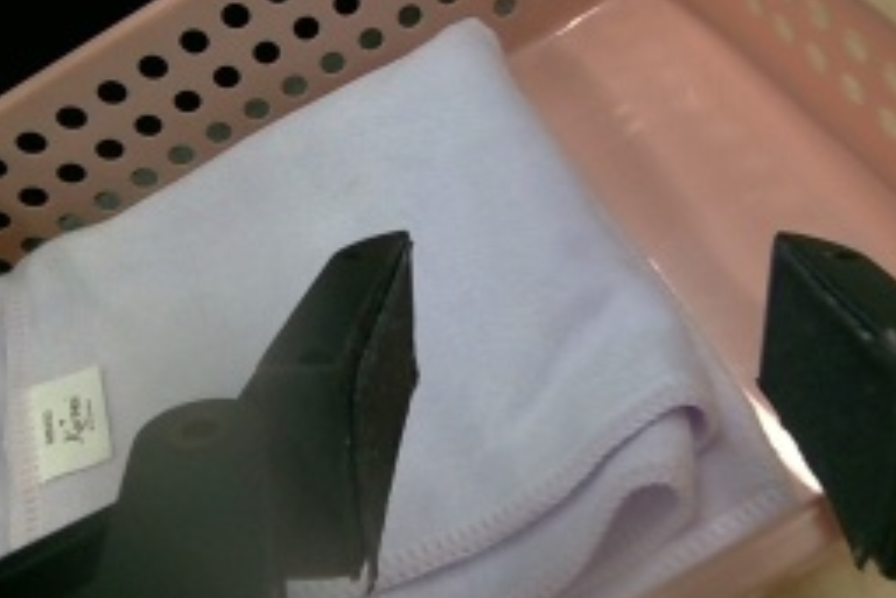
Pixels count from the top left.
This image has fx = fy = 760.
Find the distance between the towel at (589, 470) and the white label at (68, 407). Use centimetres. Approximately 14.3 cm.
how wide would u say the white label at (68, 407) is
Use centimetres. Close to 1.9 cm.
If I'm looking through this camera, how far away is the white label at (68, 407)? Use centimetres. It's about 20.3 cm away.
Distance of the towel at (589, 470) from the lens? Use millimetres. Around 157 mm.
